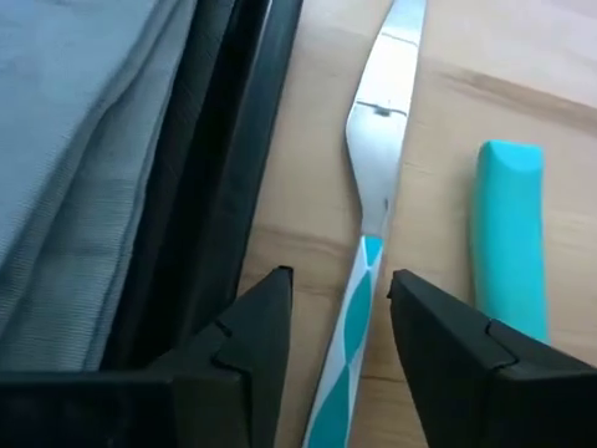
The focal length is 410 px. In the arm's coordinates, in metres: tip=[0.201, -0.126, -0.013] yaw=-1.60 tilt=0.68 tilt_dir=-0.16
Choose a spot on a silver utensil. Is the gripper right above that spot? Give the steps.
Silver utensil: at (377, 162)
Spot straight below the gripper: (347, 292)
Error right in the picture ≈ 0.010 m
Error up in the picture ≈ 0.040 m
Picture right, in the arm's axes = (cos(yaw), sin(yaw)) = (cos(-1.60), sin(-1.60)) = (-0.029, -1.000)
Picture up, in the arm's axes = (-sin(yaw), cos(yaw)) = (1.000, -0.029)
Move = error right · picture right + error up · picture up = 0.010 · (-0.029, -1.000) + 0.040 · (1.000, -0.029) = (0.040, -0.011) m
Goal = tip + move = (0.201, -0.126) + (0.040, -0.011) = (0.241, -0.137) m
Distance to move = √(0.040² + (-0.011)²) = 0.041 m
Lined up (within 0.02 m)? 0.041 ≥ 0.02, so no
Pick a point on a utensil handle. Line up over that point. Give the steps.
Utensil handle: at (352, 316)
Spot straight below the gripper: (347, 292)
Error right in the picture ≈ 0.001 m
Error up in the picture ≈ -0.006 m
Picture right, in the arm's axes = (cos(yaw), sin(yaw)) = (cos(-1.60), sin(-1.60)) = (-0.029, -1.000)
Picture up, in the arm's axes = (-sin(yaw), cos(yaw)) = (1.000, -0.029)
Move = error right · picture right + error up · picture up = 0.001 · (-0.029, -1.000) + (-0.006) · (1.000, -0.029) = (-0.006, -0.001) m
Goal = tip + move = (0.201, -0.126) + (-0.006, -0.001) = (0.195, -0.127) m
Distance to move = √((-0.006)² + (-0.001)²) = 0.006 m
Lined up to begin with (within 0.02 m)? 0.006 < 0.02, so yes
